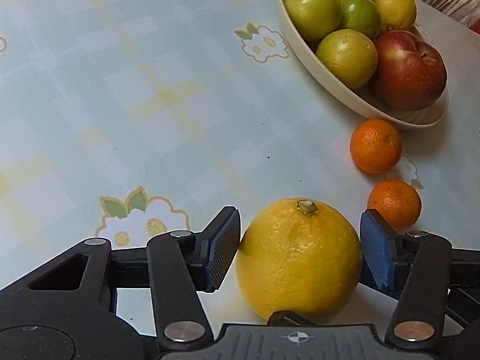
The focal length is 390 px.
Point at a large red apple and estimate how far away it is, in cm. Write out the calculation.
Location: (409, 78)
Edges: (404, 110), (413, 34)
Apparent span = √((413 − 404)² + (110 − 34)²) = 77 px
Physical span ≈ 6.1 cm
Depth = focal length × physical span ÷ apparent span = 390 × 6.1 ÷ 77 = 30.9 cm
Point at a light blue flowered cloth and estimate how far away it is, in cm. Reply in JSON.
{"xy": [93, 64], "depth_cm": 19.5}
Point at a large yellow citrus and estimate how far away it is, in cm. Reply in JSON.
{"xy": [299, 252], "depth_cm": 13.4}
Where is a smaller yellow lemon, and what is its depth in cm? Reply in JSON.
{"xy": [394, 3], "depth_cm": 35.5}
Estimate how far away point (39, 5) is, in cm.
19.0
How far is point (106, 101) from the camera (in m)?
0.188
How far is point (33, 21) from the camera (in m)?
0.182
